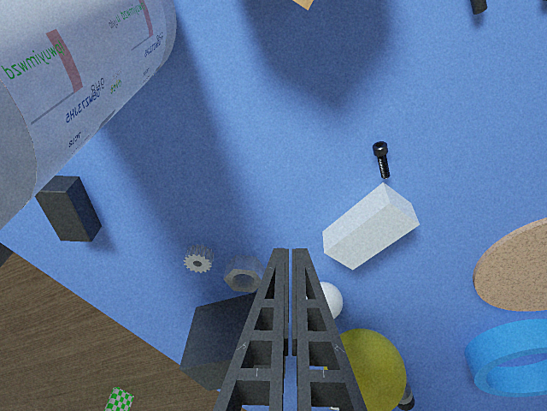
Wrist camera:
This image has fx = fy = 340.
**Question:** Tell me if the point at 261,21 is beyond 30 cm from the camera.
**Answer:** No.

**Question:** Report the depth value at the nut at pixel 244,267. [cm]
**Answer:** 23.7

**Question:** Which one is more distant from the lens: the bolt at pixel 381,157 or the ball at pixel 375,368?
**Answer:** ball

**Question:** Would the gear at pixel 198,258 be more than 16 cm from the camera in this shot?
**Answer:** Yes.

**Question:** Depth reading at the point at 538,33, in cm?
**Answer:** 14.4

